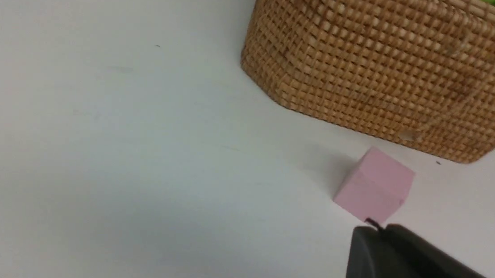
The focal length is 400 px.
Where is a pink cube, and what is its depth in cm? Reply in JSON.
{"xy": [374, 186], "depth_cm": 25.3}
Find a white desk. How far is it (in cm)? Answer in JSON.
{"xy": [111, 165], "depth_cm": 24.1}
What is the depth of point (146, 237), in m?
0.216
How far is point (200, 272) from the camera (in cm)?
21.2
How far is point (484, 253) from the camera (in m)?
0.294
